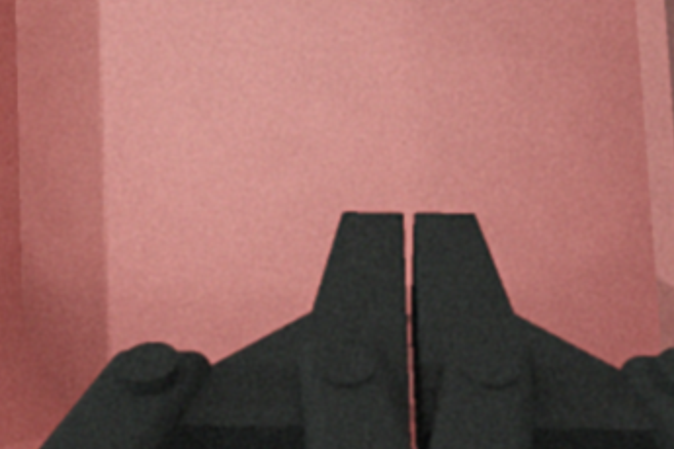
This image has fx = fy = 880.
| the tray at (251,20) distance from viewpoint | 17.1 cm |
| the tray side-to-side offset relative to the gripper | left 2.8 cm |
